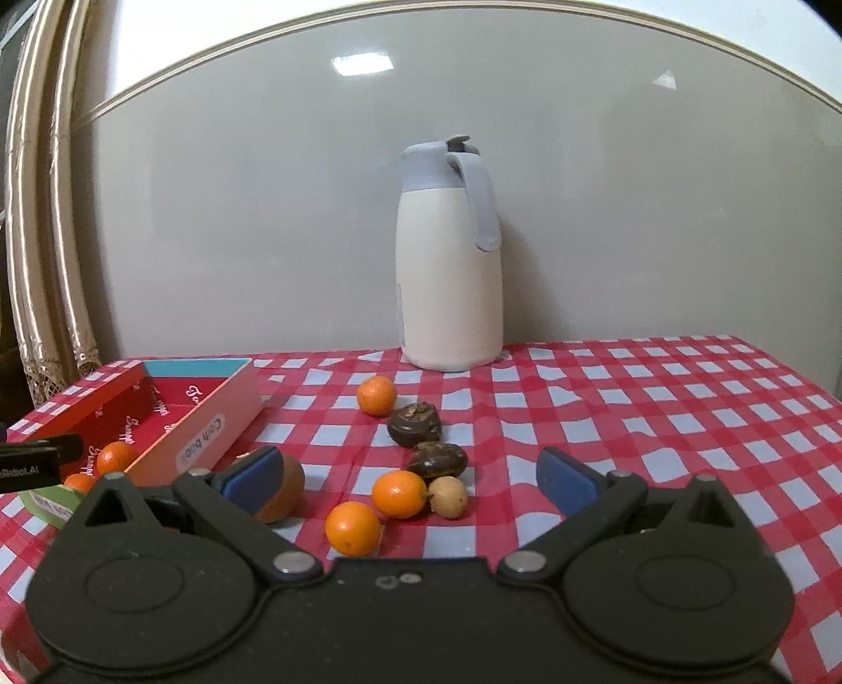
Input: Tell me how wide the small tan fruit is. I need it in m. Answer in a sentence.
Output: My estimate is 0.025 metres.
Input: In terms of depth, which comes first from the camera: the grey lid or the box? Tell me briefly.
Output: The box.
